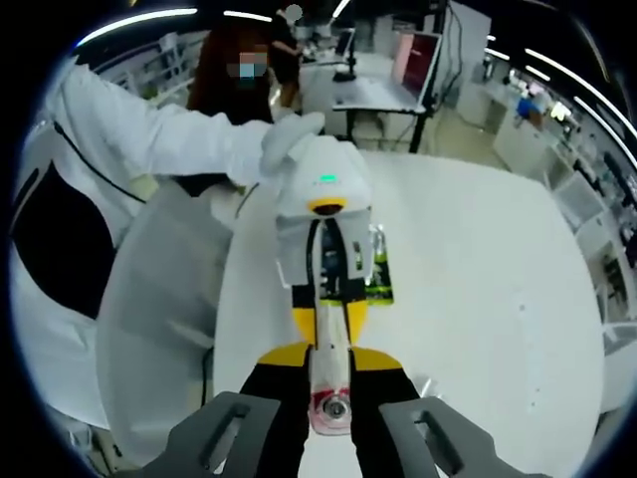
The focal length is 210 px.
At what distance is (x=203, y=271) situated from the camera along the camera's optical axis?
1.105 feet

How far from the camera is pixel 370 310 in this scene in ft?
1.04

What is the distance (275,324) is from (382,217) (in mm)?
285

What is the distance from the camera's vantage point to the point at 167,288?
0.26 m

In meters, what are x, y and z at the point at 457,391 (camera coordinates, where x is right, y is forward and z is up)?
(0.203, 0.237, -0.231)

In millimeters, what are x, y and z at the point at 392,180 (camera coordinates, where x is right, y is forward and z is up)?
(149, 480, 166)

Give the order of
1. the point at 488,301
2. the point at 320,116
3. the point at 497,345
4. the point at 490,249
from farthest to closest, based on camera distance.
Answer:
1. the point at 490,249
2. the point at 488,301
3. the point at 497,345
4. the point at 320,116

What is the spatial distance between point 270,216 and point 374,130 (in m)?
1.75

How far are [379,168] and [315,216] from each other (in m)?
0.39

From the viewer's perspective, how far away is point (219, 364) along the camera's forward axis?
0.864 ft

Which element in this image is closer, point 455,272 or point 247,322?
point 247,322

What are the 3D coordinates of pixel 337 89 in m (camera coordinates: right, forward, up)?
(0.021, 0.554, 0.531)

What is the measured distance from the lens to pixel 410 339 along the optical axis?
0.957 ft

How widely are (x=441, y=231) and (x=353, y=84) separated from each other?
0.60 meters

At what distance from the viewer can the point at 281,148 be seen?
0.13 meters

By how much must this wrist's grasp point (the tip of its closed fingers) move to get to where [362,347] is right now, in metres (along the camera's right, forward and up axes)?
(0.035, 0.161, -0.091)

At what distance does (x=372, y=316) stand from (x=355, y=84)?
744 mm

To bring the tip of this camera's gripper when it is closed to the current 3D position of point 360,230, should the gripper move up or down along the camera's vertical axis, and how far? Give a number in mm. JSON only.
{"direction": "up", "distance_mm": 72}

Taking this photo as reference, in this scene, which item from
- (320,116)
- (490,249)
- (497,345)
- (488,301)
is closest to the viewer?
(320,116)

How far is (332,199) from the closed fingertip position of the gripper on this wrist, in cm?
8.8

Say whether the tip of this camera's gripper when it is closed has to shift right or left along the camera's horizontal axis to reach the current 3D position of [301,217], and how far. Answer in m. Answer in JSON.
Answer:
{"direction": "left", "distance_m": 0.038}

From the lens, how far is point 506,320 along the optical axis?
0.29m

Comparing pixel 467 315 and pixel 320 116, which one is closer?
pixel 320 116

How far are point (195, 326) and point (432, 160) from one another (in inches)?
28.16

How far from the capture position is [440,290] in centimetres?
33.4

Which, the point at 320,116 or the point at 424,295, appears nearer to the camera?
the point at 320,116

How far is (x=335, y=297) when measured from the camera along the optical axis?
0.33 metres
